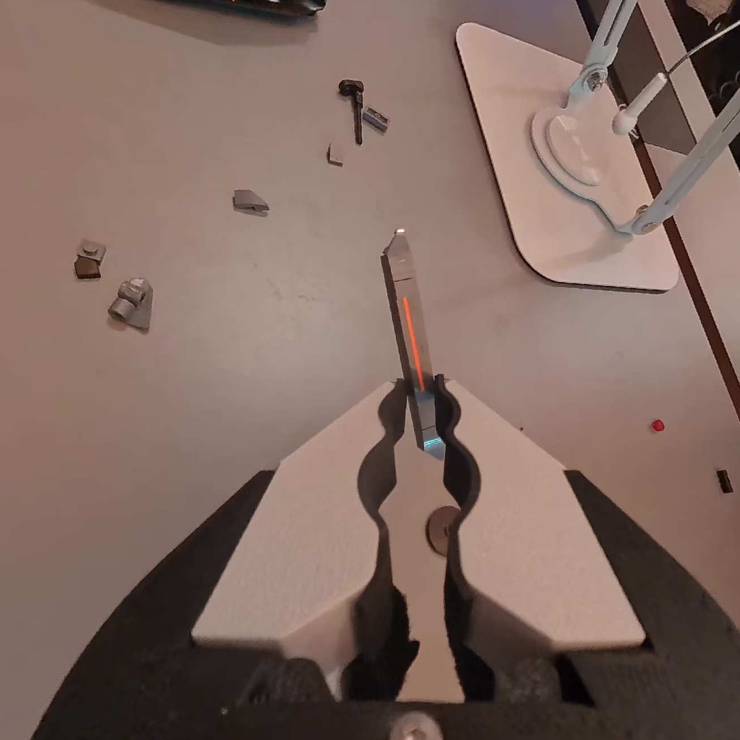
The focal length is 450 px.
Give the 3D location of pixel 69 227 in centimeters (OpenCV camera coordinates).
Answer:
(-12.2, -5.6, 21.3)

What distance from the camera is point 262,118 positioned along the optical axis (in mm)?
274

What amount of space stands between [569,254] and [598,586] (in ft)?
0.978

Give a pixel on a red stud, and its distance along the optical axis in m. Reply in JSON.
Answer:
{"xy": [656, 426], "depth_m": 0.283}

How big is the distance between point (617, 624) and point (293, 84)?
1.038ft

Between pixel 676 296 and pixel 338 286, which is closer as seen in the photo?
pixel 338 286

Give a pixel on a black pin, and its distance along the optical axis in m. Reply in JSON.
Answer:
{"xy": [355, 111], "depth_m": 0.298}

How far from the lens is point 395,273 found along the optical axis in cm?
14.3

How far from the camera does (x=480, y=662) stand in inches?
7.25

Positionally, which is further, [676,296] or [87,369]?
[676,296]

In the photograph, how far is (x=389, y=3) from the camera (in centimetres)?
35.7

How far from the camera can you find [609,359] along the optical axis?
29.5 centimetres

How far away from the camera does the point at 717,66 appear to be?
5.548 ft

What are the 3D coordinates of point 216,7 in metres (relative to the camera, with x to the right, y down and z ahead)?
(-0.082, -0.199, 0.294)

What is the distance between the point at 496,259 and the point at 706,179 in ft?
1.050

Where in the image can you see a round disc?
(441,529)

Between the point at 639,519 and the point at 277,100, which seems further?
the point at 277,100

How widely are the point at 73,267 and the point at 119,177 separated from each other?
2.01 inches

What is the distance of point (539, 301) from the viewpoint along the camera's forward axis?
294 millimetres

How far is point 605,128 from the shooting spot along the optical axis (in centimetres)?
39.6
